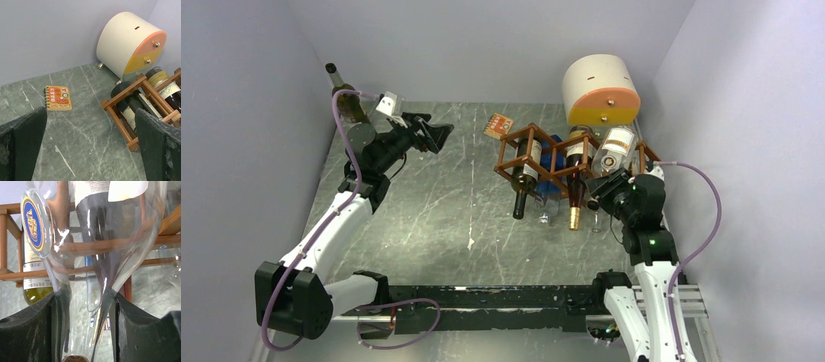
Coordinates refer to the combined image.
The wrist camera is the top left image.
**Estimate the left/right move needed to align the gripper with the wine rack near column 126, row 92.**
7.3 centimetres to the right

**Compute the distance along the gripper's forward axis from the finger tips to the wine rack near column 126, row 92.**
About 15.5 centimetres

